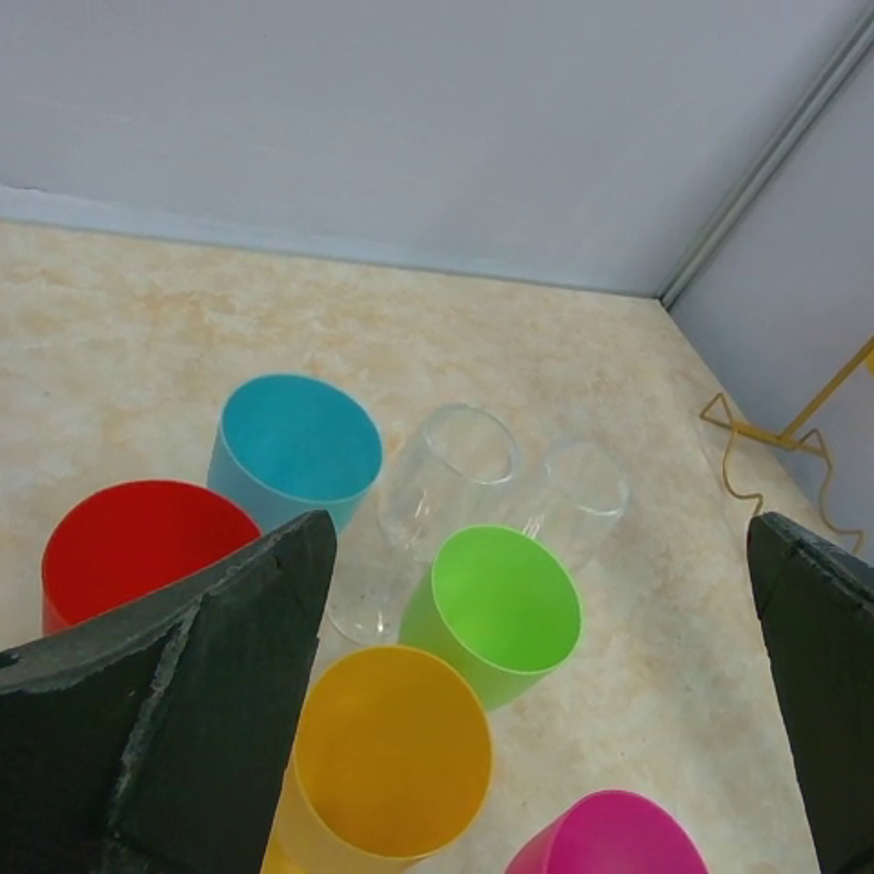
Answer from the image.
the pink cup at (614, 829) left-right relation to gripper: Right
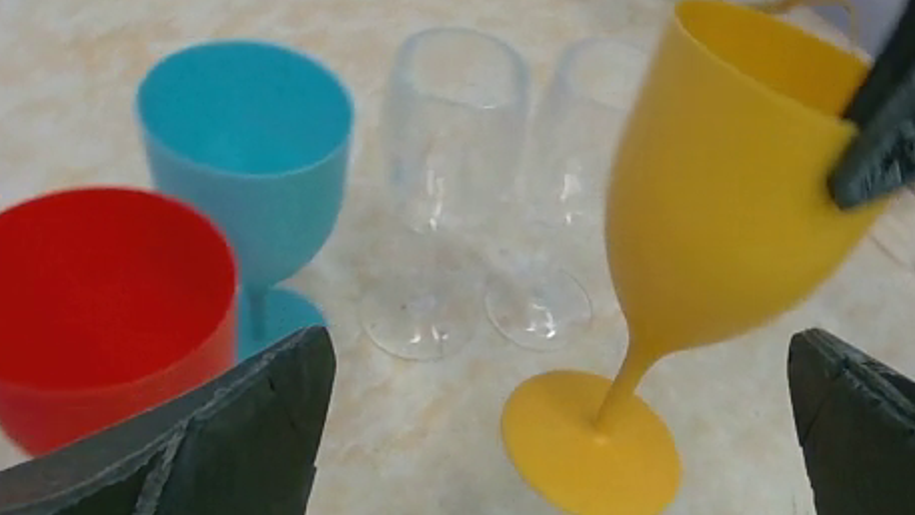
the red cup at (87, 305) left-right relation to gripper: Left
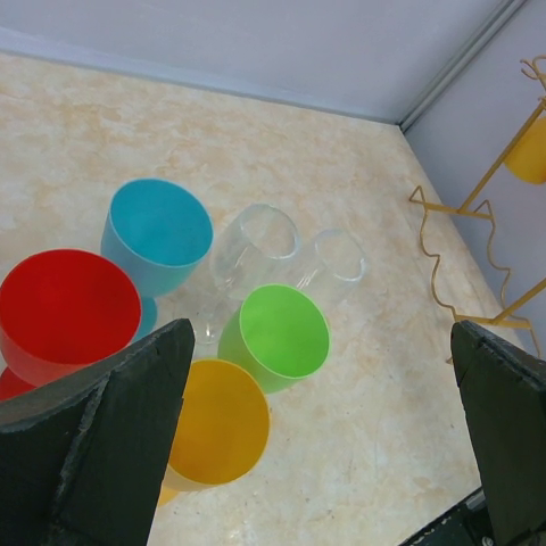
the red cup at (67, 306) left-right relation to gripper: Left
